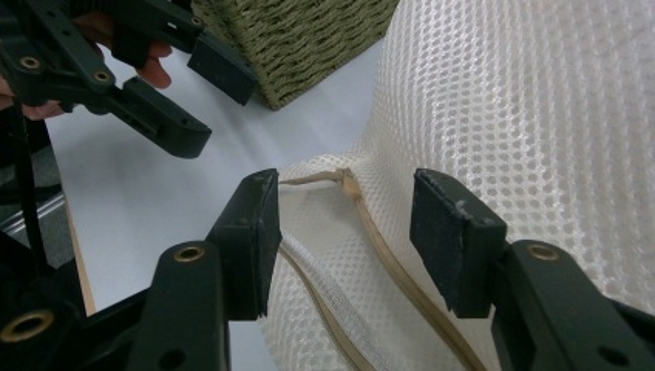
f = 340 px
the depth at the point at [249, 61], in inches? Just the number.
9.0
Could you estimate how far the drawstring near [386, 248] is from the camera, in inches? Just the number.
7.0
distance camera the point at [362, 258]
Measure in inches. Just the number.
7.5
Determine the distance from the drawstring near [386, 248] to the point at [136, 47]. Measure in inches. Just the number.
7.2
please estimate depth for the point at [396, 348]
Measure in inches. Just the number.
6.5
What is the distance between the camera and the point at [82, 53], in inches? Just the number.
5.5
need distance the point at [249, 61] to the point at [348, 142]
Measure in inches. Just the number.
3.5
